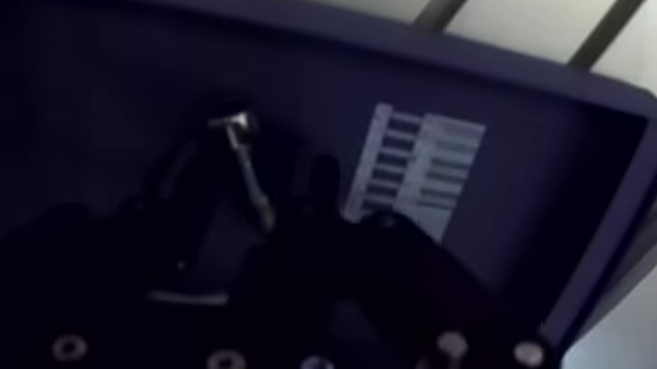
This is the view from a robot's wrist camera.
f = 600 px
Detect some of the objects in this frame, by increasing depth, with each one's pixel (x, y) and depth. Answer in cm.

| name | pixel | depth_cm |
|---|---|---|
| small metal part | [66, 347] | 7.9 |
| small metal part | [529, 354] | 8.9 |
| small metal part | [240, 125] | 16.8 |

